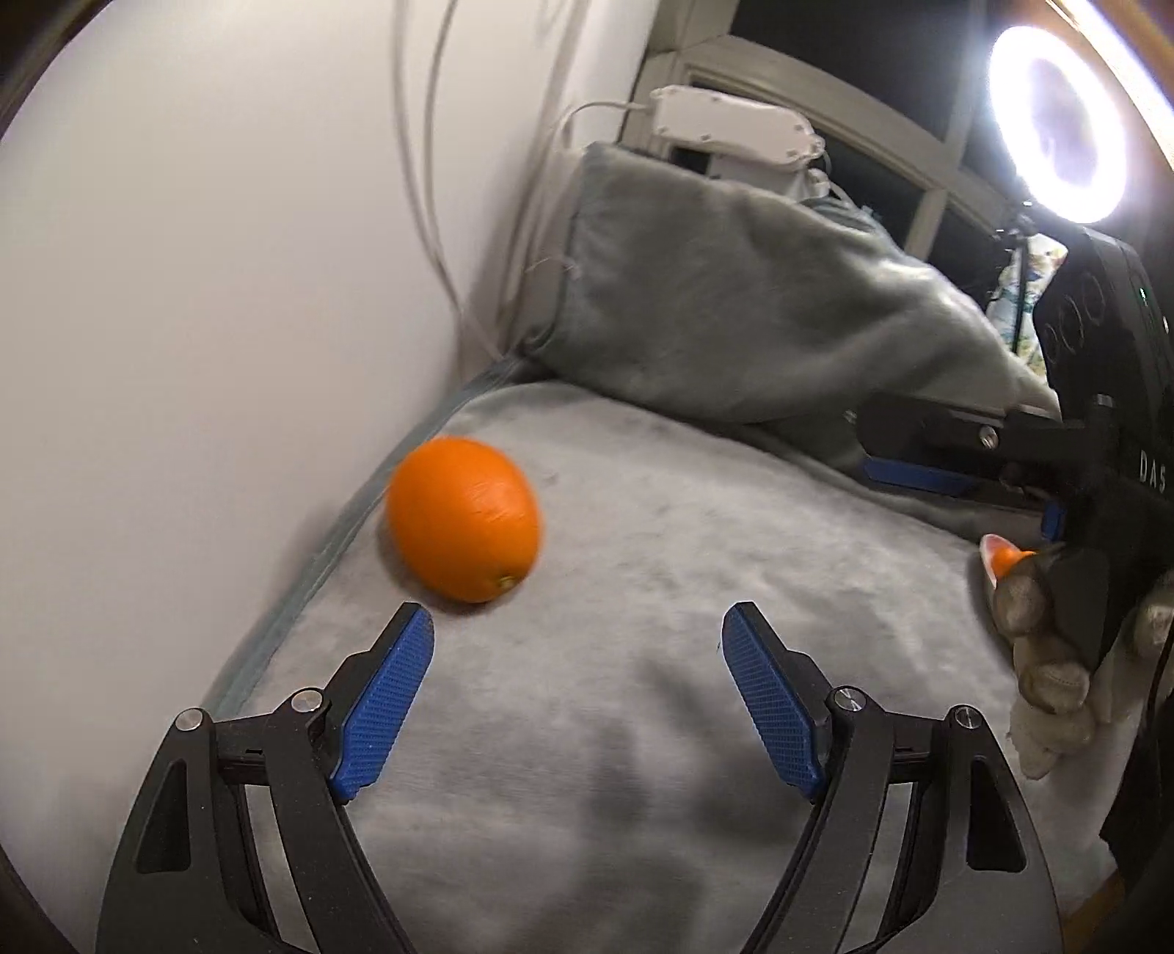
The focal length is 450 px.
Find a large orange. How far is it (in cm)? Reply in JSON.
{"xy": [462, 508], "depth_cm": 16.5}
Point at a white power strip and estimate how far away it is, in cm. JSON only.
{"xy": [706, 120], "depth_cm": 25.1}
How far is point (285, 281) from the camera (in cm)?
11.5
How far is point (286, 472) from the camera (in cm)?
15.3
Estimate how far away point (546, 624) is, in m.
0.190
